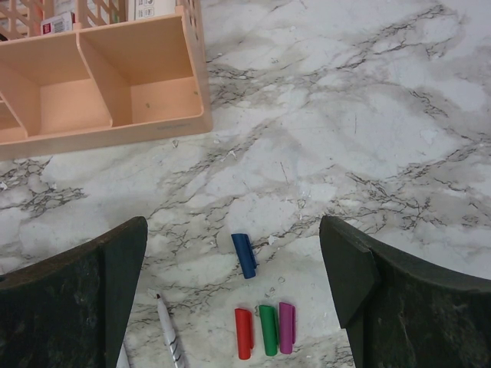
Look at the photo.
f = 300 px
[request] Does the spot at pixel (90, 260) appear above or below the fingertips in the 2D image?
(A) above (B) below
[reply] (B) below
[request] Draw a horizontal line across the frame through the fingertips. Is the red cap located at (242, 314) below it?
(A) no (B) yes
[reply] (B) yes
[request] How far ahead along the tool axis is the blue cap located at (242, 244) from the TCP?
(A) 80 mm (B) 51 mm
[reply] (B) 51 mm
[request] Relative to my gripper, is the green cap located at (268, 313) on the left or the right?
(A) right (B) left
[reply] (A) right
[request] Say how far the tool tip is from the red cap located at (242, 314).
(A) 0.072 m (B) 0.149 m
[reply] (B) 0.149 m
